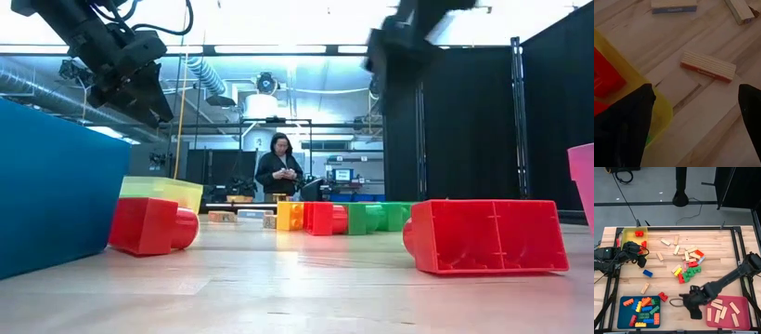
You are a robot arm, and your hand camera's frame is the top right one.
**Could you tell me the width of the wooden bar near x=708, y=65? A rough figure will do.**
Around 3 cm across.

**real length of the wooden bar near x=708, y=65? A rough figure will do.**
8 cm, roughly.

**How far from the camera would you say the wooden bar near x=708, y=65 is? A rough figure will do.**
It's roughly 27 cm from the lens.

